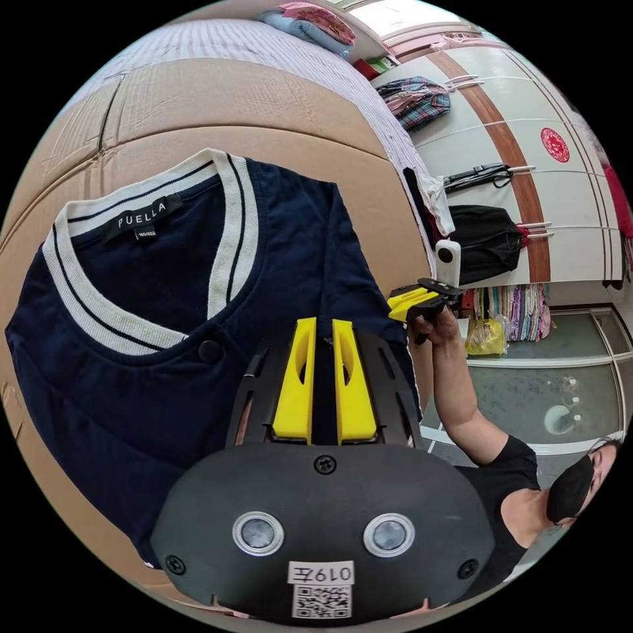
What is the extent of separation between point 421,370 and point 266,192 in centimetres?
63.0

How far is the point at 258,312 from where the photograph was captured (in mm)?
200

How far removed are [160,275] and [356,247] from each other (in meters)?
0.289

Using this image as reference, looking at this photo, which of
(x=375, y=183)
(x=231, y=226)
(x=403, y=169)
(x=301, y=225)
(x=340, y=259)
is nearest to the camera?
(x=231, y=226)

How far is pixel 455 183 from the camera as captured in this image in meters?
1.374

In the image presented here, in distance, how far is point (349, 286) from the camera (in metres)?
0.302

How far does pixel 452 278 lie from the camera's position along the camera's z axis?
0.370 m

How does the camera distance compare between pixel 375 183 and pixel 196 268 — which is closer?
pixel 196 268

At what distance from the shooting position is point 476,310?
2110 millimetres

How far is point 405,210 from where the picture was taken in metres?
0.552

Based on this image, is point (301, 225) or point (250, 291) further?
point (301, 225)

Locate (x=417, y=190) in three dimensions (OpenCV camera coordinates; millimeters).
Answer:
(443, -596, 657)

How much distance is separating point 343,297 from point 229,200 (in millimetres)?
213

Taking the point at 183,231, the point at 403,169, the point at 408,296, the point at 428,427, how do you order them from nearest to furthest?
the point at 183,231, the point at 408,296, the point at 403,169, the point at 428,427

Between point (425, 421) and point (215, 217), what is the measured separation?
239.1 centimetres

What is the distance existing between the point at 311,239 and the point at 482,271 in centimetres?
227.8

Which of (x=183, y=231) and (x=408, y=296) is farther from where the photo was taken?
(x=408, y=296)

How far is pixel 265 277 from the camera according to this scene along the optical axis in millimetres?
207

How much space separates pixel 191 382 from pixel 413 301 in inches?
16.02

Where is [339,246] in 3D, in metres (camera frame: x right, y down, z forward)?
(0.030, -0.120, 0.286)

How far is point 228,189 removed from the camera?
0.577 feet

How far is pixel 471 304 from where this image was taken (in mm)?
2168

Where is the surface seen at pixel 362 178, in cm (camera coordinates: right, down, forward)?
(11.0, -36.8, 39.1)
